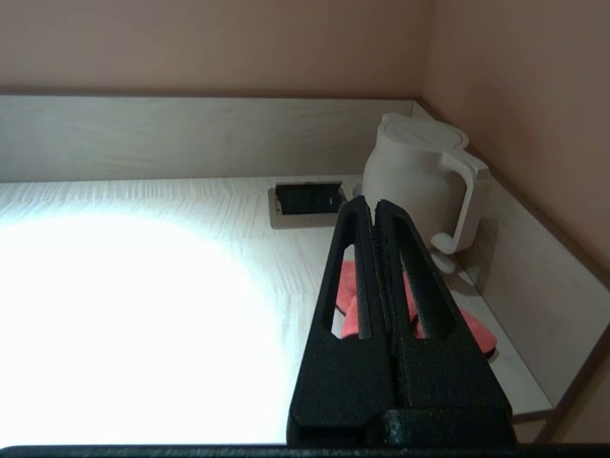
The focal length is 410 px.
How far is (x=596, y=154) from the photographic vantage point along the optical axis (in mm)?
357

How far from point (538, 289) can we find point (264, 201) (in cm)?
46.4

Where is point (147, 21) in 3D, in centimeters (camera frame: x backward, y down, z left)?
(-65.4, -32.0, 24.2)

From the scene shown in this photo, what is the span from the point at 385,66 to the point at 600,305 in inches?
21.14

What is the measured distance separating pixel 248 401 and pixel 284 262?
22.0cm

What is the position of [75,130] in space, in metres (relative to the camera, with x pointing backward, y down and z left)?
(-0.717, -0.165, 0.379)

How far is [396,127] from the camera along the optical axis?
528 mm

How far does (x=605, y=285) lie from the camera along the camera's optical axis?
13.13 inches

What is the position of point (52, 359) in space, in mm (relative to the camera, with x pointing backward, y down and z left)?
(-457, 139, 267)

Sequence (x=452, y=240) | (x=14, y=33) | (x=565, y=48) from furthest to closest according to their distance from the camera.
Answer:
(x=14, y=33) > (x=452, y=240) > (x=565, y=48)

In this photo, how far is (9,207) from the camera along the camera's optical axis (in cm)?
69.6

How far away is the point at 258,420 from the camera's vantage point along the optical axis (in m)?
0.399

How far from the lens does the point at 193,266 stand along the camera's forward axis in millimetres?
584

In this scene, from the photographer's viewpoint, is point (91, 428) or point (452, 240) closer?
point (91, 428)

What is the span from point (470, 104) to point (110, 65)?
1.867 ft

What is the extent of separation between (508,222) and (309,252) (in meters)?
0.281

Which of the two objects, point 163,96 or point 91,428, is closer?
point 91,428

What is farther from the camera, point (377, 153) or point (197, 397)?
point (377, 153)

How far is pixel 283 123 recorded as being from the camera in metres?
0.747

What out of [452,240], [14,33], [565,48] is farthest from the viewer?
[14,33]

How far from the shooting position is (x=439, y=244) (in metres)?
0.520

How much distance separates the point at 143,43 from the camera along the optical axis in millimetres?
672

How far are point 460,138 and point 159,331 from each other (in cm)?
43.4
